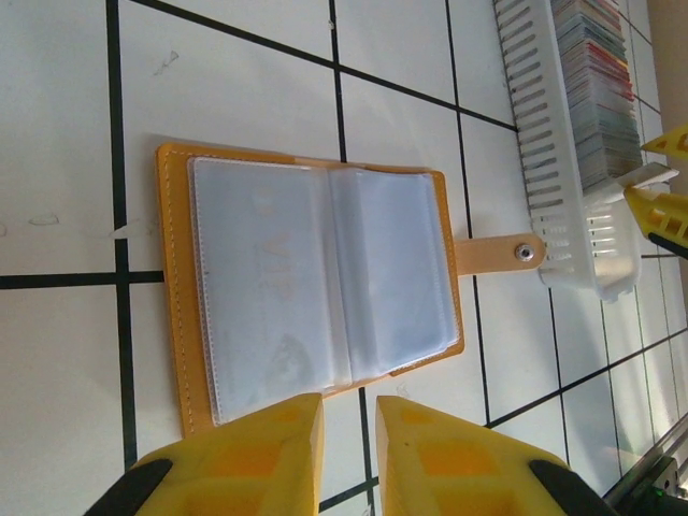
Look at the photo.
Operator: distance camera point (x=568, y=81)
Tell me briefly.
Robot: In camera coordinates, point (x=568, y=81) has a depth of 27.8 centimetres.
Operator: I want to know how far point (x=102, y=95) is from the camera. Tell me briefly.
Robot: Relative to the camera, point (x=102, y=95) sits at a depth of 14.0 centimetres.
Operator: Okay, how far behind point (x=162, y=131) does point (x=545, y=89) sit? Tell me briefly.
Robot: Subtracting the depth of point (x=162, y=131) from that of point (x=545, y=89) gives 13.7 centimetres.
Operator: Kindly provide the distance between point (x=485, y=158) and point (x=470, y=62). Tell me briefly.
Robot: Measured in 3D, the distance from point (x=485, y=158) to point (x=470, y=62) is 6.6 centimetres.
